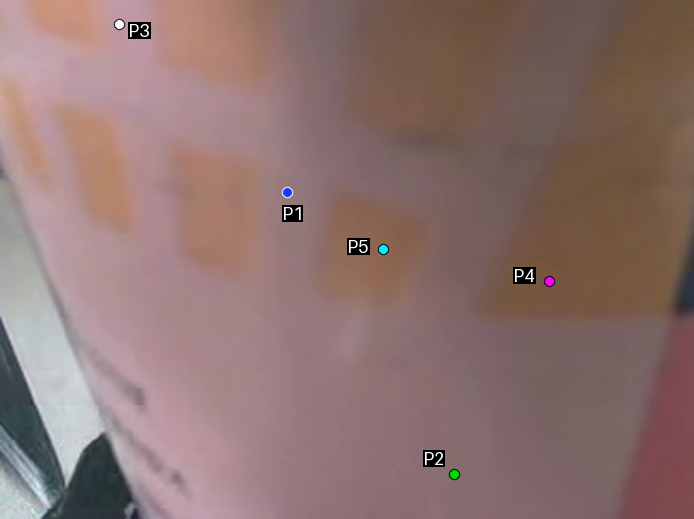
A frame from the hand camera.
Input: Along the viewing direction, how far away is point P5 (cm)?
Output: 4.5
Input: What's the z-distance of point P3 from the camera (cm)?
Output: 4.3
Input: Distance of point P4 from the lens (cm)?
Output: 4.5
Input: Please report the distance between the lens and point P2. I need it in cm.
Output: 5.1
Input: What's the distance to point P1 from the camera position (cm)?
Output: 4.4
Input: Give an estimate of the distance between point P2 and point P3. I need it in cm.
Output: 3.2
